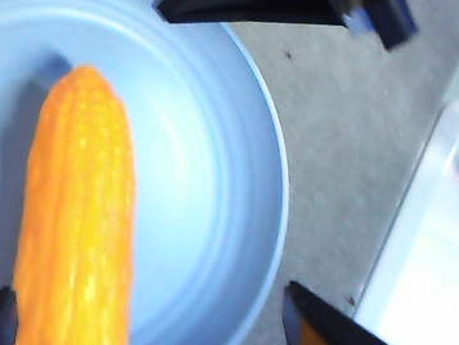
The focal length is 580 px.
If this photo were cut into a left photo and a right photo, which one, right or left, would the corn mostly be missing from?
Right
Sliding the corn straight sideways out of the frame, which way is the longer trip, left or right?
Right
